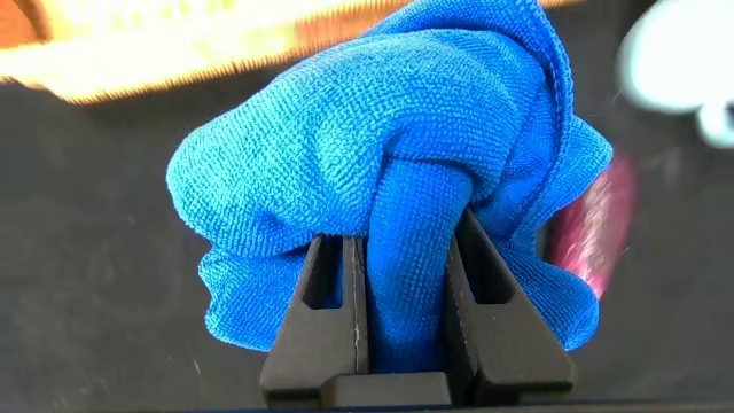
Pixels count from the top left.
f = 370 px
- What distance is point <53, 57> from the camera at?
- 6.7 in.
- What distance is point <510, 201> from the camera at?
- 4.3 in.
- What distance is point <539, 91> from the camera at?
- 3.9 in.
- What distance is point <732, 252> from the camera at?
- 11.3 in.
